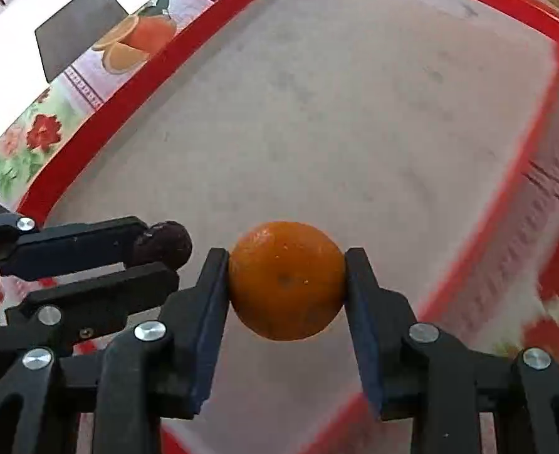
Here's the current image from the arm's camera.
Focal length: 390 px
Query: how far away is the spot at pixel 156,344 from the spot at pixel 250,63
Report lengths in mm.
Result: 195
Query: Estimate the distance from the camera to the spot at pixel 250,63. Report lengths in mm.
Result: 226
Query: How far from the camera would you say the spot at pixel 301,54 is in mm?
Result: 219
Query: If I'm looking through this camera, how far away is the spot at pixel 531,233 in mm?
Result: 154
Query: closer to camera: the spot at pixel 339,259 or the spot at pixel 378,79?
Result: spot at pixel 339,259
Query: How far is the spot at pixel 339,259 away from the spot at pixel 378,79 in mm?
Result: 133
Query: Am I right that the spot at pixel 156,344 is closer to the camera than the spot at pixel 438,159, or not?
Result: Yes
